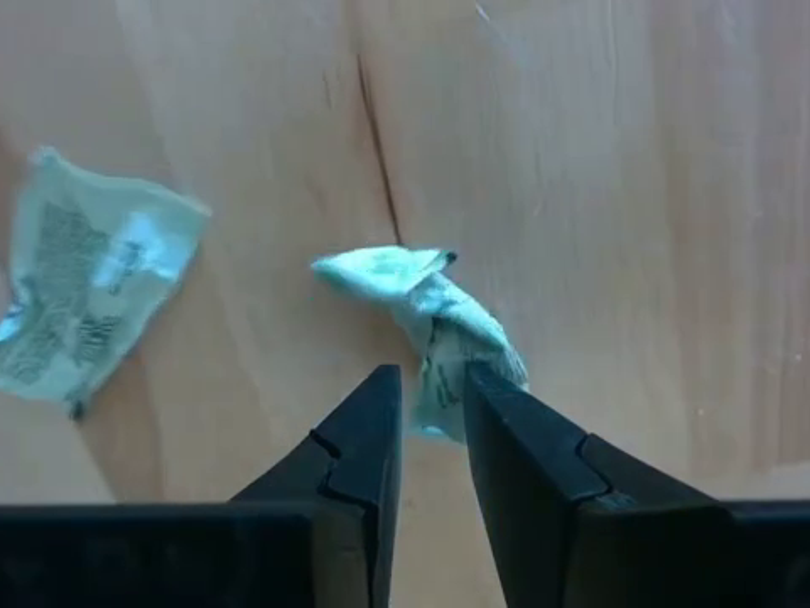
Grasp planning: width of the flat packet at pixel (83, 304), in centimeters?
~2.9cm
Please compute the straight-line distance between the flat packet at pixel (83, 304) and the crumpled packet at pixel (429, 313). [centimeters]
~6.9cm
